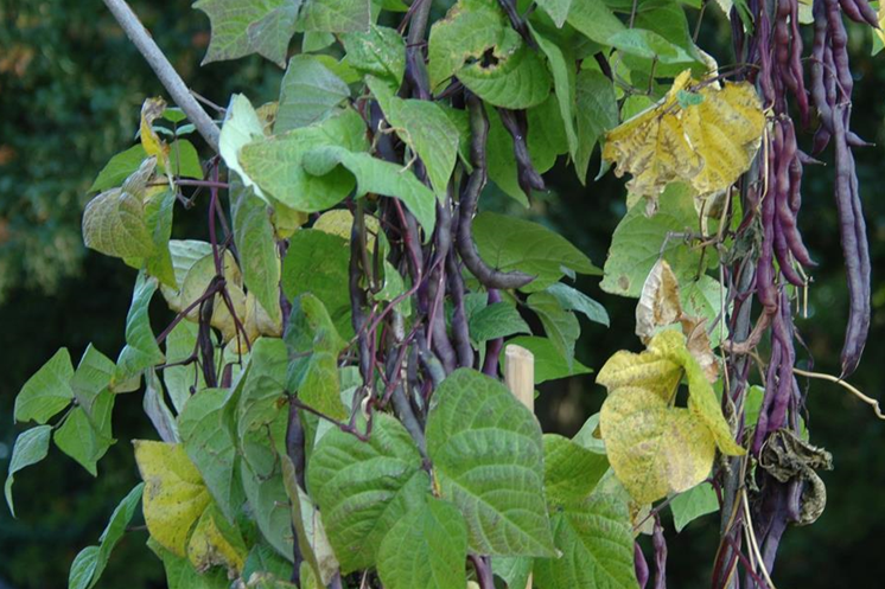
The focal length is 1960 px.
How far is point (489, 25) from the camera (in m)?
1.215
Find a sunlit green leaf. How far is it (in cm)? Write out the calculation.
Pixel: (490, 463)
Opposite edges: (457, 371), (523, 554)
Size in pixels = sqrt((523 - 457)^2 + (554 - 371)^2) = 195 px
Actual size ≈ 10.9 cm
Depth = focal length * actual size / size in pixels = 1960 * 10.9 / 195 = 109.6 cm
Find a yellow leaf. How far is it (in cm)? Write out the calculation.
Pixel: (688, 141)
Opposite edges: (615, 170), (762, 111)
Size in pixels = sqrt((762 - 615)^2 + (170 - 111)^2) = 158 px
Actual size ≈ 9.8 cm
Depth = focal length * actual size / size in pixels = 1960 * 9.8 / 158 = 121.6 cm
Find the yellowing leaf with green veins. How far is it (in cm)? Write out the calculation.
Pixel: (659, 424)
Opposite edges: (651, 338), (670, 493)
Size in pixels = sqrt((670 - 651)^2 + (493 - 338)^2) = 156 px
Actual size ≈ 9.3 cm
Depth = focal length * actual size / size in pixels = 1960 * 9.3 / 156 = 116.8 cm
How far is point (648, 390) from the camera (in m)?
1.180
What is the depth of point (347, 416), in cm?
111.9
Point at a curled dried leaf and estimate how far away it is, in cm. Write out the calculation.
Pixel: (657, 301)
Opposite edges: (645, 343), (668, 263)
Size in pixels = sqrt((668 - 645)^2 + (343 - 263)^2) = 83 px
Actual size ≈ 5.1 cm
Depth = focal length * actual size / size in pixels = 1960 * 5.1 / 83 = 120.4 cm
